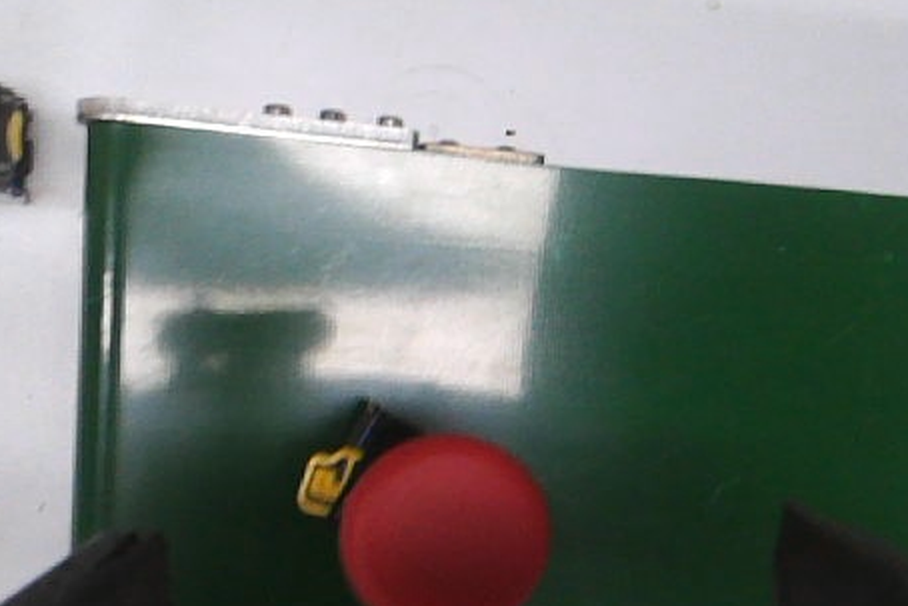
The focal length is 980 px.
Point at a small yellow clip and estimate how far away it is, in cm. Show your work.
Position in the image: (329, 471)
Endpoints: (305, 513), (342, 446)
Span in the image = sqrt((342 - 305)**2 + (513 - 446)**2) = 77 px
True span ~ 1.9 cm
Distance from the camera = focal length * true span / span in the image = 980 * 1.9 / 77 = 24.2 cm
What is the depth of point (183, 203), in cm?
23.7
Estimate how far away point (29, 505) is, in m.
0.298
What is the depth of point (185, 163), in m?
0.236
